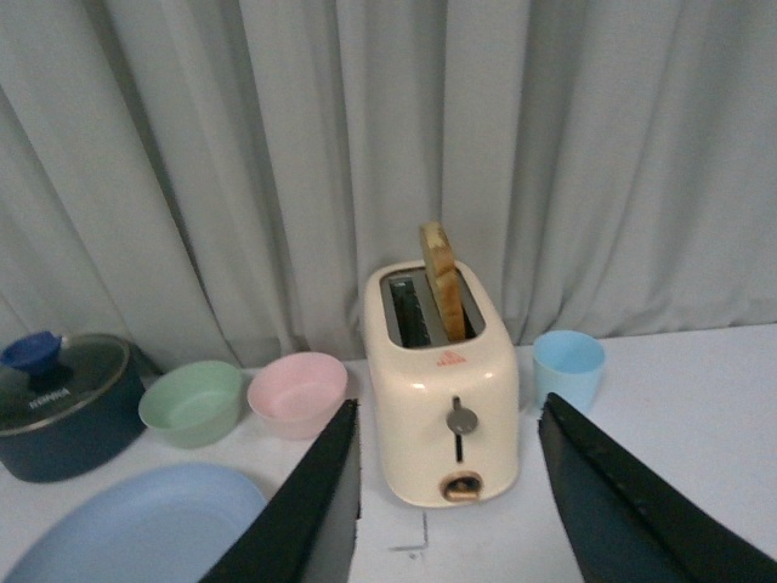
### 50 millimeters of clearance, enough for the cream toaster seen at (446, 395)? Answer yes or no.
No.

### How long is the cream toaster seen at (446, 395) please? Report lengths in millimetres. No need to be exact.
200 millimeters.

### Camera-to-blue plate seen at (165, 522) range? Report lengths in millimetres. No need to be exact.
465 millimeters.

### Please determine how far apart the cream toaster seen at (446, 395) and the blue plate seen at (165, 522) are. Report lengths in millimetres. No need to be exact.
309 millimeters.

